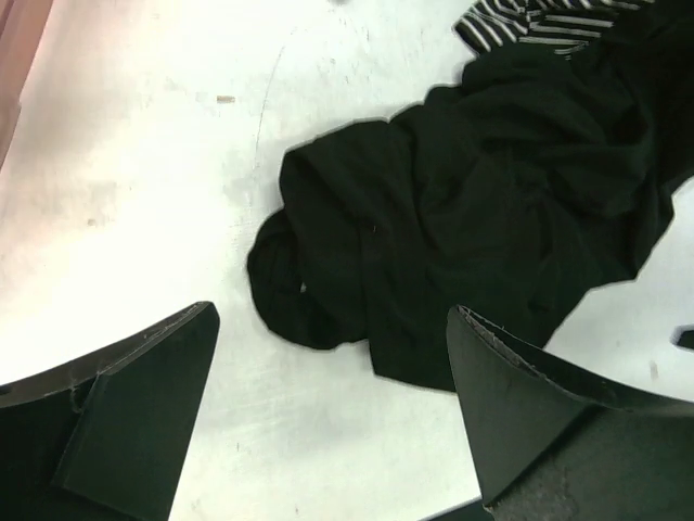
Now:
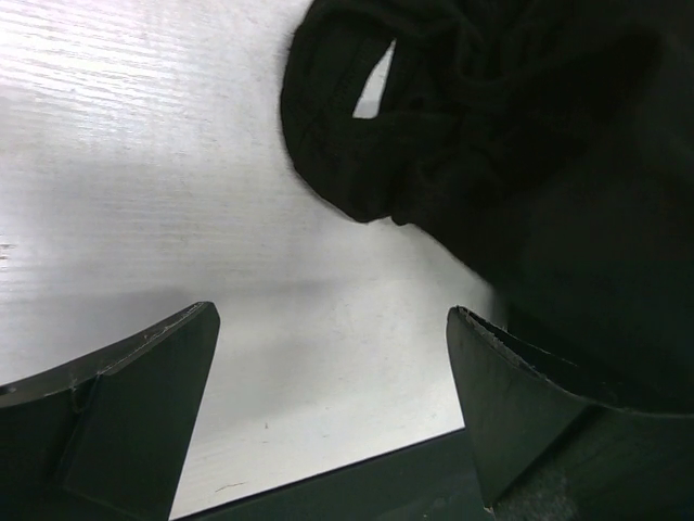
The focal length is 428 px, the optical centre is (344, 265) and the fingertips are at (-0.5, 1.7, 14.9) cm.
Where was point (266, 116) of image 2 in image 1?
[245, 303]
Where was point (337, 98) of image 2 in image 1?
[288, 278]
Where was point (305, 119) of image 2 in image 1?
[270, 289]
